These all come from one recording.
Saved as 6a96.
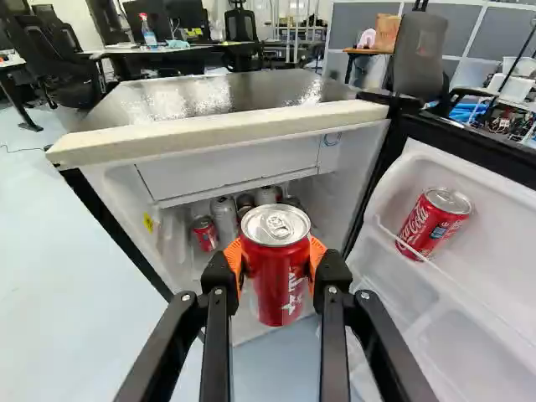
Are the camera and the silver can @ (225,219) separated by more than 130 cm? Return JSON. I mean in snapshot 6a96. {"result": false}
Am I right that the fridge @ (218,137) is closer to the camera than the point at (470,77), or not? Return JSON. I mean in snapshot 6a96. {"result": true}
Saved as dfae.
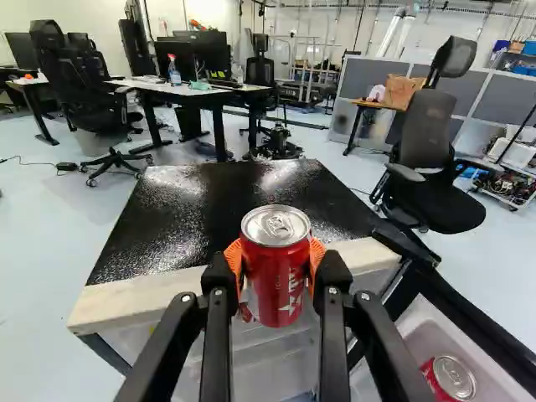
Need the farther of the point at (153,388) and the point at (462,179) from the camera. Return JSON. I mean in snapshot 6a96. {"result": "point at (462,179)"}
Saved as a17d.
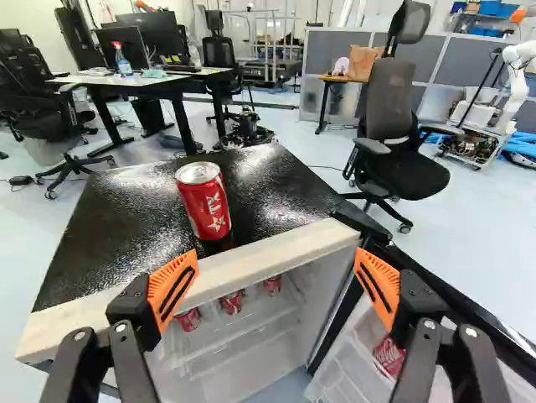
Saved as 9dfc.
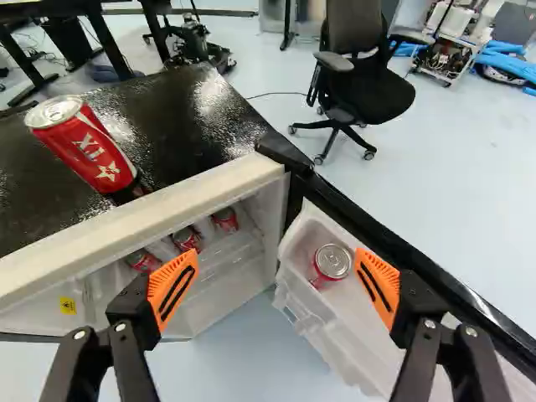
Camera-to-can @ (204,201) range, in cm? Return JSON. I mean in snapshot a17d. {"result_cm": 25.1}
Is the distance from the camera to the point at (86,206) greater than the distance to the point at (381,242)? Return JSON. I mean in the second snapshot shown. {"result": true}
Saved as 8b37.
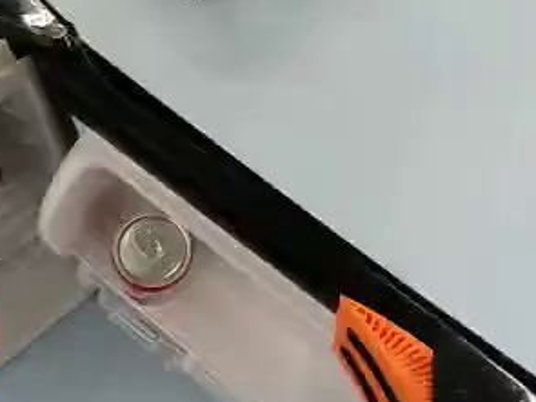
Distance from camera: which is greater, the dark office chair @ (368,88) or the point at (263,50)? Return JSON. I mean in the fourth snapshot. {"result": "point at (263,50)"}
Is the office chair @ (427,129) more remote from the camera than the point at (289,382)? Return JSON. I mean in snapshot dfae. {"result": true}
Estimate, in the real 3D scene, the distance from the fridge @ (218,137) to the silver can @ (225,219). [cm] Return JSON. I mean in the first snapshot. {"result_cm": 30.4}
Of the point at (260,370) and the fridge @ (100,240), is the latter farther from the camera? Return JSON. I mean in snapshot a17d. {"result": false}
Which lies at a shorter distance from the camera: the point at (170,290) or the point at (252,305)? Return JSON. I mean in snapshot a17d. {"result": "point at (170,290)"}
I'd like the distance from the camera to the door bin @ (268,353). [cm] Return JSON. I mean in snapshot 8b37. {"result_cm": 35.3}
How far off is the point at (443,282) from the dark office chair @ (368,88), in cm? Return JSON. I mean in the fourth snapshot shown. {"result_cm": 122.7}
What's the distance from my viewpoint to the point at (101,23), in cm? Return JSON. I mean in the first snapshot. {"result_cm": 310.7}
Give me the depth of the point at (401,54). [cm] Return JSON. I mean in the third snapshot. {"result_cm": 247.1}
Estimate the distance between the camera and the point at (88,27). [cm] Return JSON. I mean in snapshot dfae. {"result_cm": 419.5}
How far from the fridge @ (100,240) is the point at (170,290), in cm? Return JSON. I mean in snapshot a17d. {"result_cm": 24.1}
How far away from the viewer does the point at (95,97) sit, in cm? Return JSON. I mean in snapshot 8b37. {"result_cm": 24.1}
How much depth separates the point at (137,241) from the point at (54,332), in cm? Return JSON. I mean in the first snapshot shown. {"result_cm": 46.4}
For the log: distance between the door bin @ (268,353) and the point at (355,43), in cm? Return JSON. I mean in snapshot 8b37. {"result_cm": 120.2}
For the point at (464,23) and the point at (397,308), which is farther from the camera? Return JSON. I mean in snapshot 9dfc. {"result": "point at (464,23)"}
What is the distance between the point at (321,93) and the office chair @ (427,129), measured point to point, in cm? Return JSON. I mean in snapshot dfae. {"result_cm": 499.6}
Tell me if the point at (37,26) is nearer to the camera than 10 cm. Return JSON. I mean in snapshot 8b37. {"result": false}
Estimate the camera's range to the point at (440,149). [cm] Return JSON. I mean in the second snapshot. {"result_cm": 126.2}
